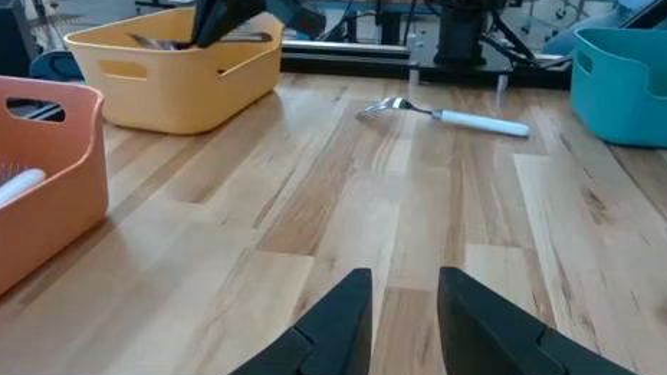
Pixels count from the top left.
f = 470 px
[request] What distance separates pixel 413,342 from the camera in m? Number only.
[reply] 0.22
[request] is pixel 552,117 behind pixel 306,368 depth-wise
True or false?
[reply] true
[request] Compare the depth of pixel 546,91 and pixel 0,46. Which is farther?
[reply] pixel 0,46
